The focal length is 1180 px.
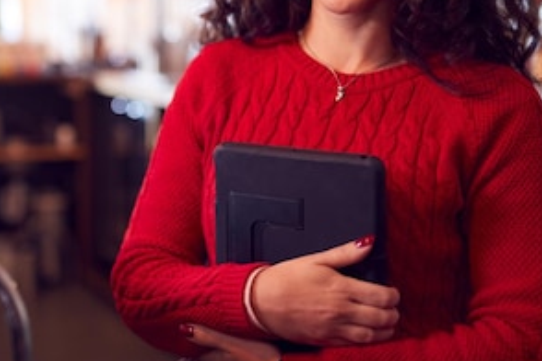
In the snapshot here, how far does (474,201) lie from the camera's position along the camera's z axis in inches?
52.1

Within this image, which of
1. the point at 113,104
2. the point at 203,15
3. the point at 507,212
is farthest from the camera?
the point at 113,104

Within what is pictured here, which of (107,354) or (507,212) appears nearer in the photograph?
(507,212)

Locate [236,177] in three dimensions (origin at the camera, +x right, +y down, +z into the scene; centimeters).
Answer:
(-4, 0, 131)

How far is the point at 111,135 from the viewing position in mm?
5797

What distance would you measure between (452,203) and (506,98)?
133mm

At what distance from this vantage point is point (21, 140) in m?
5.95

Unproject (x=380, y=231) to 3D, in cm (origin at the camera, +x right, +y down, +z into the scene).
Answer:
(11, 5, 124)

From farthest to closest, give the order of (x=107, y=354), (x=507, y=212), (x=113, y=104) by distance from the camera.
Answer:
(x=113, y=104), (x=107, y=354), (x=507, y=212)

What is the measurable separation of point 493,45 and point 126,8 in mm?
6590

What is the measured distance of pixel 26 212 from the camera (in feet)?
19.5

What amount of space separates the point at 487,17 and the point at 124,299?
55 cm

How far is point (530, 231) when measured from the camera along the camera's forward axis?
4.22 feet

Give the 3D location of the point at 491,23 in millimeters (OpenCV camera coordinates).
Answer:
(262, -188, 1420)

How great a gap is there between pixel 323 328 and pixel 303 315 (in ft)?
0.08

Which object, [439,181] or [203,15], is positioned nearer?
[439,181]

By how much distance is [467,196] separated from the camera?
1.33m

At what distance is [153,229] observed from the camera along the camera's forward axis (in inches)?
56.3

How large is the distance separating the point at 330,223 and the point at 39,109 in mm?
5057

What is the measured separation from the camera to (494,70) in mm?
1370

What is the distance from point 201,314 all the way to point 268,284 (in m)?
0.10

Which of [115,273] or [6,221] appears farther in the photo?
[6,221]

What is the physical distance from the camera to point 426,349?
127 centimetres
